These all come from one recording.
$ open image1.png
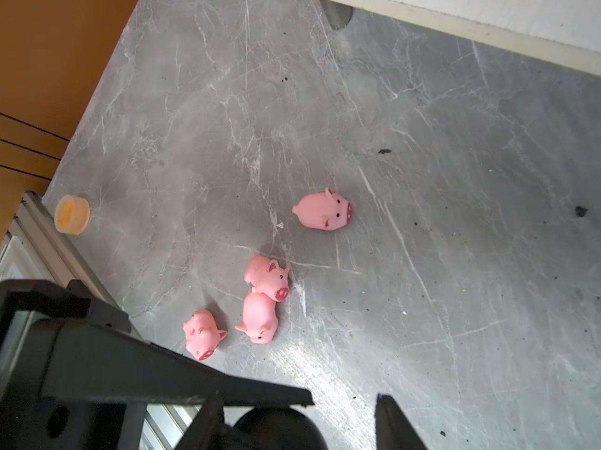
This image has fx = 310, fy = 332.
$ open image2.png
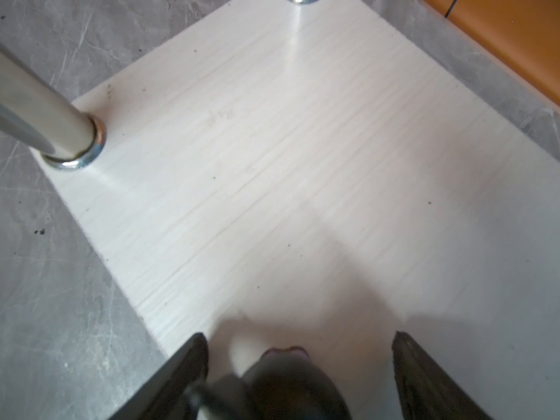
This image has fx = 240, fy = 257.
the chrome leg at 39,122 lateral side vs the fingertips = Left.
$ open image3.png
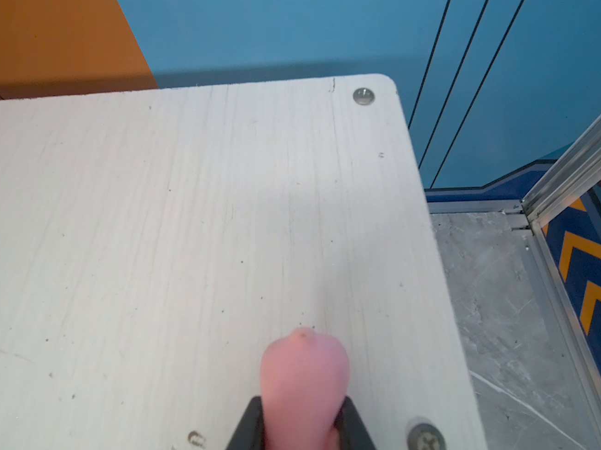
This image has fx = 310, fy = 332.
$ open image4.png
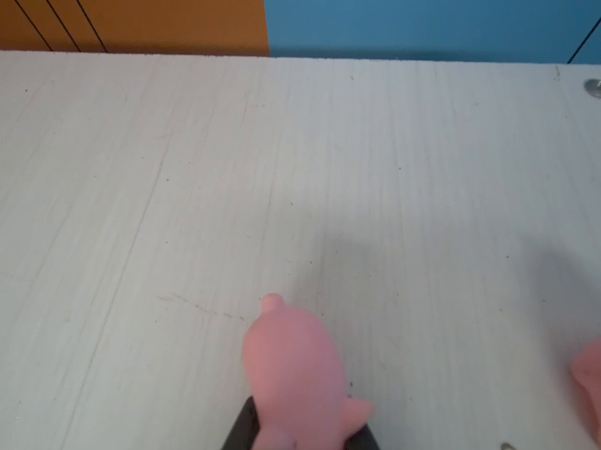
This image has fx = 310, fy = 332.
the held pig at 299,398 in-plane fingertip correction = Right: 0.00 m, then up: 0.02 m.
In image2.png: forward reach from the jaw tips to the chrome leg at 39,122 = 0.04 m.
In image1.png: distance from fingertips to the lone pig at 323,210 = 0.18 m.
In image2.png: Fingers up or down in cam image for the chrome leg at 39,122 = Up.
